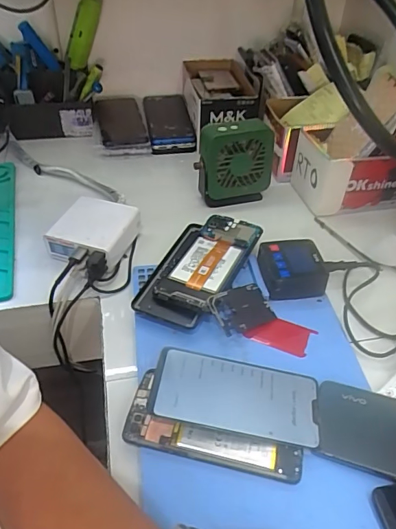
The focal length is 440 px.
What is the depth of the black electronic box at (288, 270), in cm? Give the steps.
Edge pixels: (259, 271), (328, 271)
True size ≈ 8.1 cm
Apparent size = 328 - 259 = 69 px
Distance = focal length × true size / apparent size = 440 × 8.1 / 69 = 51.7 cm
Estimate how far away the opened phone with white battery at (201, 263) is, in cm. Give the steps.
Edge pixels: (245, 221), (179, 306)
True size ≈ 12.6 cm
Apparent size = √((245 - 179)² + (306 - 221)²) = 108 px
Distance = focal length × true size / apparent size = 440 × 12.6 / 108 = 51.3 cm
